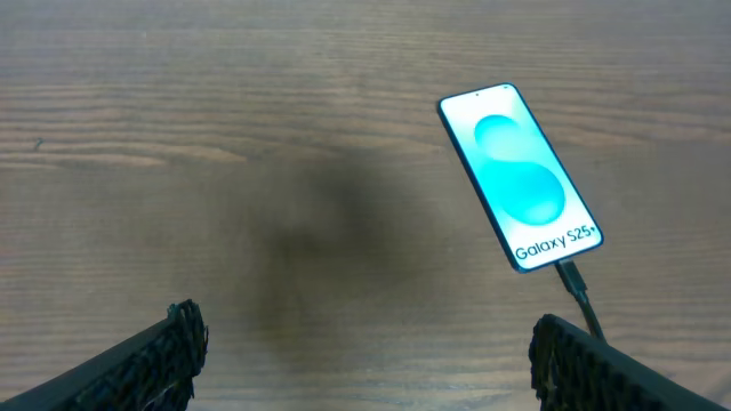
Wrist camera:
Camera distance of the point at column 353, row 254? The range from the camera to the point at column 353, row 254 is 10.6 in.
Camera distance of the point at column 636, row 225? The range from the camera to the point at column 636, row 225 is 11.6 in.
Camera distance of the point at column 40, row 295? The range from the camera to the point at column 40, row 295 is 9.5 in.
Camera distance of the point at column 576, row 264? The range from the camera to the point at column 576, row 264 is 10.9 in.
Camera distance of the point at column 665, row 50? The range from the camera to the point at column 665, row 50 is 14.7 in.
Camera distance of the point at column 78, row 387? The range from the camera to the point at column 78, row 387 is 2.4 in.
